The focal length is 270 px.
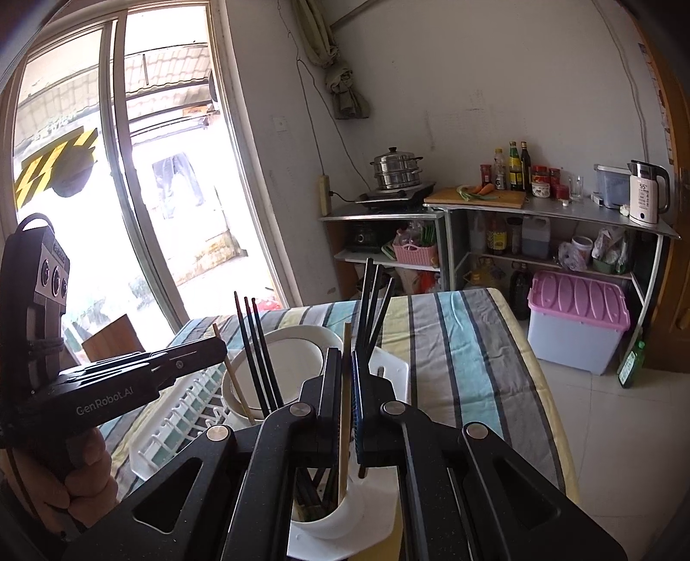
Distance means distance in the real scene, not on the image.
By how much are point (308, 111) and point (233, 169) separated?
0.55m

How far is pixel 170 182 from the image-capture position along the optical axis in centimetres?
223.1

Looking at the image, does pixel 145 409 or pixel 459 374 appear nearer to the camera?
pixel 459 374

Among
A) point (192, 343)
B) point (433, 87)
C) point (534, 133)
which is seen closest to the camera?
point (192, 343)

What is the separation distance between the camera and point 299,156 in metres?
1.33

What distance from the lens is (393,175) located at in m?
1.26

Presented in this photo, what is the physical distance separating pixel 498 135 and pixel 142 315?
201.7cm

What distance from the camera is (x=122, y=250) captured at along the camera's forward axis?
89.9 cm

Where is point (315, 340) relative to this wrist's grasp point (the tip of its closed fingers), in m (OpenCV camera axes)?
(-0.035, 0.027, 0.196)

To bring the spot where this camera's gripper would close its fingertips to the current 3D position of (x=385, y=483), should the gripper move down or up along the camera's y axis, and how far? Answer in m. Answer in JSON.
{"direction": "down", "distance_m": 0.145}

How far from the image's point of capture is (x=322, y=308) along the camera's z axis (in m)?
0.54

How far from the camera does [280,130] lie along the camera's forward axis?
1.22 m

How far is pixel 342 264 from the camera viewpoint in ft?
5.57

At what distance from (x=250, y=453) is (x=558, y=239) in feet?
5.03

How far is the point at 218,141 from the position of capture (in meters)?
2.55

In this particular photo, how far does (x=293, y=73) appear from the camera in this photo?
1.15 m

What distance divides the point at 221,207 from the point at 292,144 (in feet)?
6.61

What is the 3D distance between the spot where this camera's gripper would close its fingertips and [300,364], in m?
0.20

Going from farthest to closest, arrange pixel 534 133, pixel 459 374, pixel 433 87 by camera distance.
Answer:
pixel 433 87 → pixel 534 133 → pixel 459 374

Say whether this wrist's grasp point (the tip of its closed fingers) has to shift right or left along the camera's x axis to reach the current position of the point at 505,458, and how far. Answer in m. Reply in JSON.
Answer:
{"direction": "right", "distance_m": 0.043}

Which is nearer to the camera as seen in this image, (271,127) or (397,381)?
(397,381)

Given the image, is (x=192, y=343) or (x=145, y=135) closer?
(x=192, y=343)

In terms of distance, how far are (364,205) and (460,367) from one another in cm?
116.9

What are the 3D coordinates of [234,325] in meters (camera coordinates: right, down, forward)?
(-0.247, 0.081, 0.565)

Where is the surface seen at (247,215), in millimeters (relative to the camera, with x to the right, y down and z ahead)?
(-539, -419, 1396)

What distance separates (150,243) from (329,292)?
1.11 meters

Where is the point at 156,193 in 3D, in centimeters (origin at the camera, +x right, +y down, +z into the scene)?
(-195.1, -100.1, 214.4)
